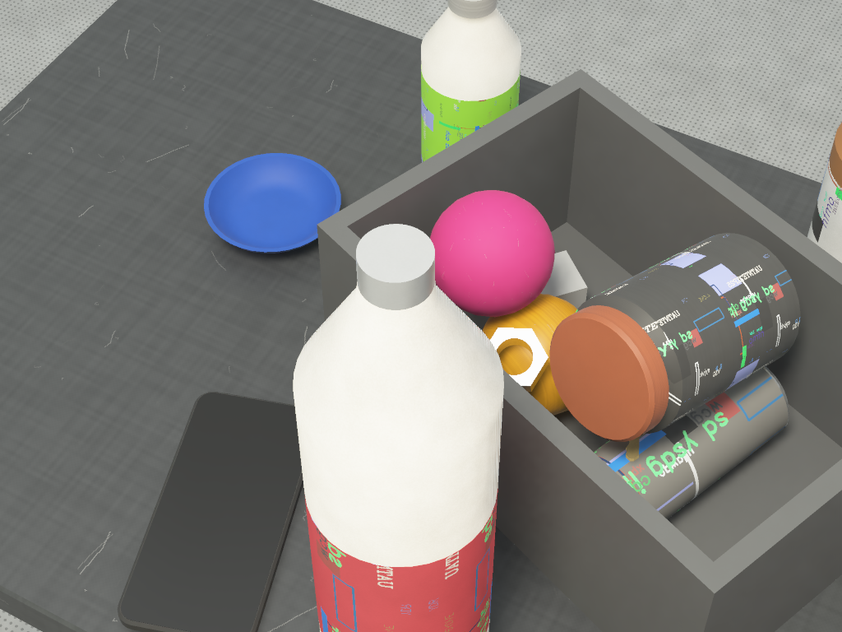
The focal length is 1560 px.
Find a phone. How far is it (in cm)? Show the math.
Location: (218, 520)
Edges: (158, 500), (285, 539)
Apparent size = √((285 − 158)² + (539 − 500)²) = 133 px
Physical size ≈ 7.7 cm
Depth = focal length × physical size / apparent size = 1560 × 7.7 / 133 = 90.3 cm
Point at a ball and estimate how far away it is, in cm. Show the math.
Location: (492, 253)
Edges: (486, 190), (500, 315)
Apparent size = √((500 − 486)² + (315 − 190)²) = 126 px
Physical size ≈ 6.9 cm
Depth = focal length × physical size / apparent size = 1560 × 6.9 / 126 = 85.4 cm
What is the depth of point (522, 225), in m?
0.85
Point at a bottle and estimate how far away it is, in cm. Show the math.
Location: (400, 449)
Edges: (298, 427), (501, 427)
Apparent size = 501 − 298 = 203 px
Physical size ≈ 8.4 cm
Depth = focal length × physical size / apparent size = 1560 × 8.4 / 203 = 64.6 cm
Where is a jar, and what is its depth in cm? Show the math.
Location: (674, 336)
Edges: (562, 397), (789, 277)
Apparent size = √((789 − 562)² + (397 − 277)²) = 257 px
Physical size ≈ 13.9 cm
Depth = focal length × physical size / apparent size = 1560 × 13.9 / 257 = 84.4 cm
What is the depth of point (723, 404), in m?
0.86
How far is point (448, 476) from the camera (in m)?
0.64
